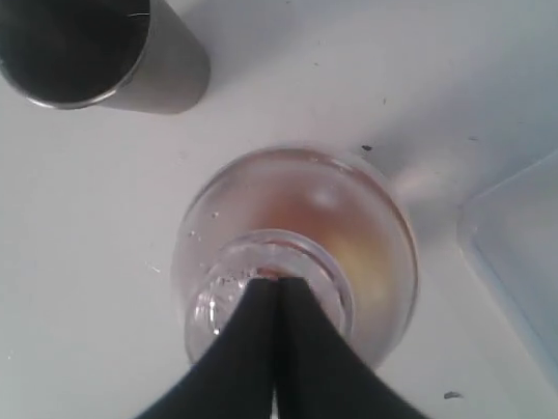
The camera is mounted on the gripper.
how far away is point (342, 132) from the camera in this shot -> 13.4in
Identify the one closer to the camera: point (83, 68) or point (130, 387). -> point (83, 68)
Measure point (342, 132) to point (102, 354), straight line. -> 9.1in
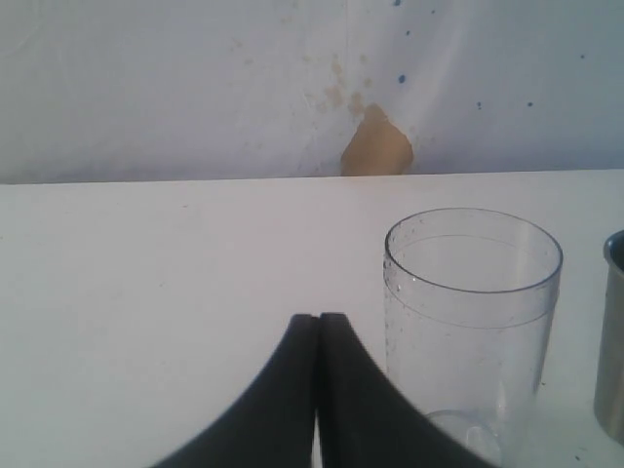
how far away is point (181, 325) from the camera in this shot -> 16.8in
Identify the one closer to the camera: point (363, 26) or point (103, 411). -> point (103, 411)
Measure point (86, 102) to point (468, 325), straight line. -> 25.1in
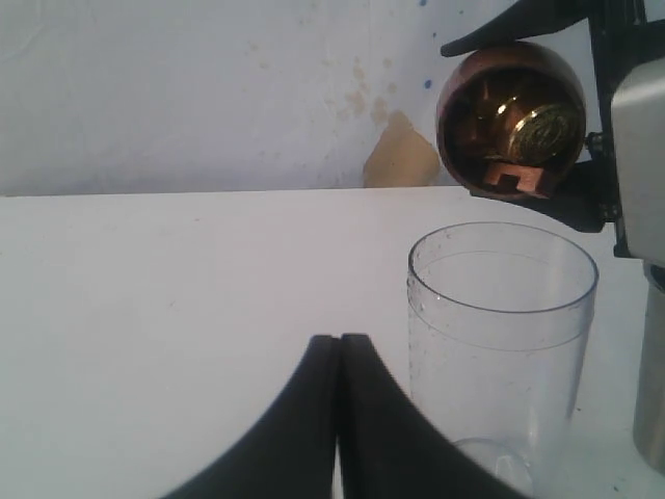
how far away is point (207, 411) from the camera in this shot -> 14.3in
Identify the one closer to the camera: point (260, 253) or point (15, 175). -> point (260, 253)
Measure point (147, 368) to point (15, 175), straight line. -> 19.2in
